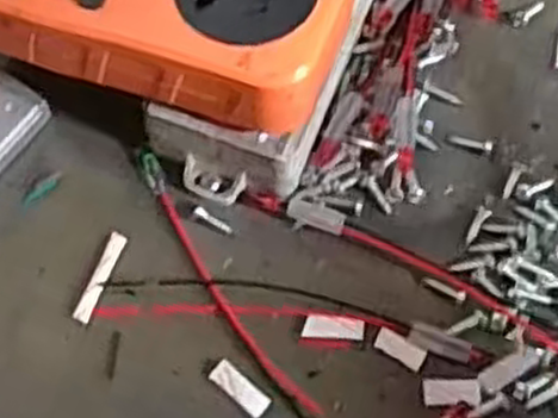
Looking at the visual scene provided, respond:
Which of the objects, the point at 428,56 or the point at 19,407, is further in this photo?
the point at 428,56

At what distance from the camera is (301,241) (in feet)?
1.016

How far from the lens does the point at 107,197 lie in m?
0.315

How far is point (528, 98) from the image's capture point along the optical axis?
0.336 metres

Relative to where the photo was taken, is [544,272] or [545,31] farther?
[545,31]

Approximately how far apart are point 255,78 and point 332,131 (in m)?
0.066

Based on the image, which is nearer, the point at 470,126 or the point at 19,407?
the point at 19,407

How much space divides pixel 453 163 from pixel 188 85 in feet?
0.335

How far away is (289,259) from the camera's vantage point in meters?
0.308

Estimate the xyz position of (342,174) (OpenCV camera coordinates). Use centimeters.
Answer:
(2.1, -1.2, 31.6)

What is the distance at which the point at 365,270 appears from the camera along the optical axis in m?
0.308

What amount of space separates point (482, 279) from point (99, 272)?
0.123 meters

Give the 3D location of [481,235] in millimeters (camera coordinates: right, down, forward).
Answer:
(66, 8, 313)

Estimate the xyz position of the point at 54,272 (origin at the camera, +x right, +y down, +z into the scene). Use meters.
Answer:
(-0.074, 0.021, 0.306)

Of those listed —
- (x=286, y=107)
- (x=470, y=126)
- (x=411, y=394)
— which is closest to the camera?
(x=286, y=107)

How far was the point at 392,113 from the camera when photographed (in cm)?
32.1

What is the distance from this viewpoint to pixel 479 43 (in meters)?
0.343

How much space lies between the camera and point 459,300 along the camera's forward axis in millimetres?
303

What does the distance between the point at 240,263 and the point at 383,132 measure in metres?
0.067

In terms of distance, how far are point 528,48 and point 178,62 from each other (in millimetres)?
145

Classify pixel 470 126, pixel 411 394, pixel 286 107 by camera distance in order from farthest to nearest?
pixel 470 126 → pixel 411 394 → pixel 286 107

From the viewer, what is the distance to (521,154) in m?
0.326

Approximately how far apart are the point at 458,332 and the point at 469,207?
0.044m
